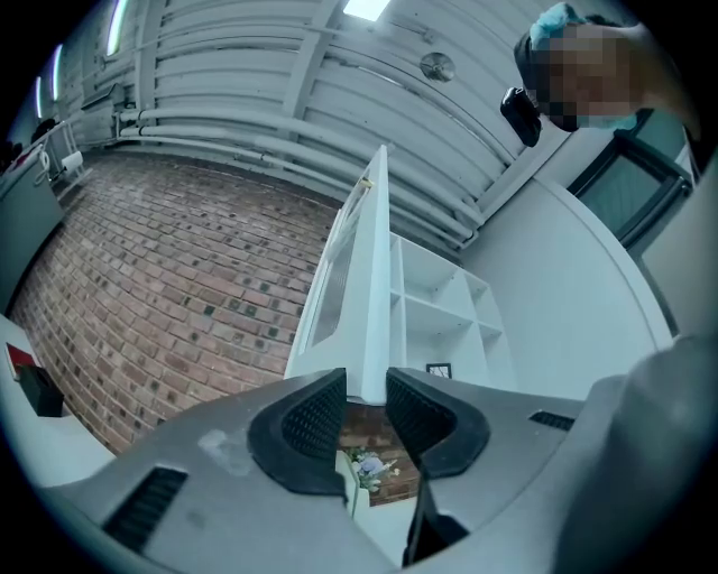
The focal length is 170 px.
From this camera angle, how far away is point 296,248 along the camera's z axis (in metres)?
0.84

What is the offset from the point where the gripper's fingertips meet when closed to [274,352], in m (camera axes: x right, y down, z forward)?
(-0.328, 0.191, 0.446)

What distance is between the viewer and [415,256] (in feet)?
2.63

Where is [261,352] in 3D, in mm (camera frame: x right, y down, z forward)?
(-361, 241, 538)

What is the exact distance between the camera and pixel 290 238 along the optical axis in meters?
0.86

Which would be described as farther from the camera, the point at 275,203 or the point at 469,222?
the point at 469,222

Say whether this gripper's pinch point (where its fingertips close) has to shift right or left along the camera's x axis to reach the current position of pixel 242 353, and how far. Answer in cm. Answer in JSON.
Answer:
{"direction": "left", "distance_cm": 43.0}

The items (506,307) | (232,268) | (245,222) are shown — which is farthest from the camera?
(506,307)

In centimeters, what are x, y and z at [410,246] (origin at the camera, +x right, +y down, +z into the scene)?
(22.4, -18.7, 76.1)

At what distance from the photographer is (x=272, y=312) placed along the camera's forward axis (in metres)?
0.63

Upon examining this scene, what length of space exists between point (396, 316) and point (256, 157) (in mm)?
1405

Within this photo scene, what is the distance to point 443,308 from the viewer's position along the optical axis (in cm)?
60.6

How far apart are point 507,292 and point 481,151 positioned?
1.25 m

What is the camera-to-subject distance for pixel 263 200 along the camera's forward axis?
92.9 cm

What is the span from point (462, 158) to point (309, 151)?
1.30 metres

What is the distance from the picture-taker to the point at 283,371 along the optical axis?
0.54 meters

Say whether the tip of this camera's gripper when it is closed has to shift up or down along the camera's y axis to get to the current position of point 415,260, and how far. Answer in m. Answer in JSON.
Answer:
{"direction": "up", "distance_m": 0.182}

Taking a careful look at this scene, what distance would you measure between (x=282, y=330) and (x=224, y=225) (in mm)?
646

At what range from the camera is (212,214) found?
0.71m

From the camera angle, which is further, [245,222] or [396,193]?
[396,193]

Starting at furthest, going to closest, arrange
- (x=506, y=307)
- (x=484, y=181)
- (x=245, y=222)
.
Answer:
(x=484, y=181), (x=506, y=307), (x=245, y=222)

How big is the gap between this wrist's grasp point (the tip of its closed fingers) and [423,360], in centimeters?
74.2

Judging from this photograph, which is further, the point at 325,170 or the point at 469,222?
the point at 469,222

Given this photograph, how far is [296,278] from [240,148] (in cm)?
114.5

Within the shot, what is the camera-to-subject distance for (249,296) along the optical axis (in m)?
0.62

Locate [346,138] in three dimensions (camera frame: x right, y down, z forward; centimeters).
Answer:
(-10.2, -95.4, 88.5)

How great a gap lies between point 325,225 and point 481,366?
3.615 feet
